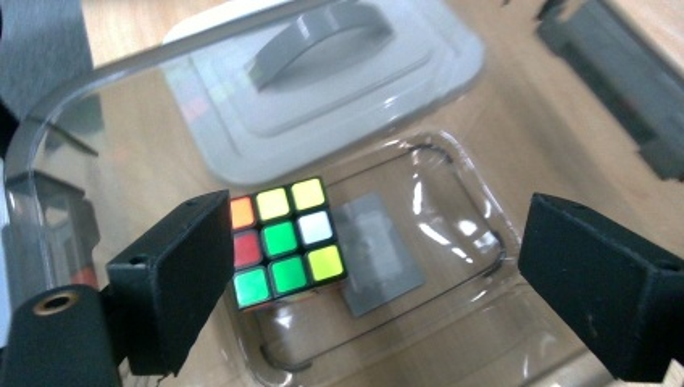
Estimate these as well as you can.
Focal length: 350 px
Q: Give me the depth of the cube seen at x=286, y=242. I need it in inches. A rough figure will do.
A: 7
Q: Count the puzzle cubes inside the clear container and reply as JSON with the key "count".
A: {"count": 1}
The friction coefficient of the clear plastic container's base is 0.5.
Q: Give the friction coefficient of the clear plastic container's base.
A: 0.5
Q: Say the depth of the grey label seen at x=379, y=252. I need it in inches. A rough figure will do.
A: 9
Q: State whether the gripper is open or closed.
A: Open
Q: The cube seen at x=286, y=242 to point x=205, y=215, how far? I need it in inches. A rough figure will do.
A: 4
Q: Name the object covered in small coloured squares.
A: A Rubik's cube
